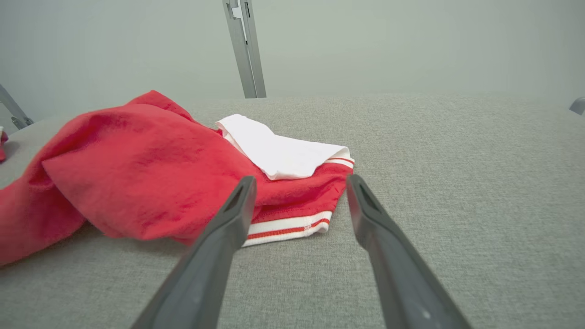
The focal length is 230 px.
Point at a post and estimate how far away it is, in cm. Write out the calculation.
Location: (244, 50)
Opposite edges: (233, 51), (258, 45)
Size in the image = √((258 − 233)² + (51 − 45)²) = 26 px
True size ≈ 7.4 cm
Depth = focal length × true size / size in the image = 230 × 7.4 / 26 = 65.5 cm
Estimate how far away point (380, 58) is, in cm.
61.4
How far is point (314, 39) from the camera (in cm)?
60.4
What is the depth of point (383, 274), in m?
0.065
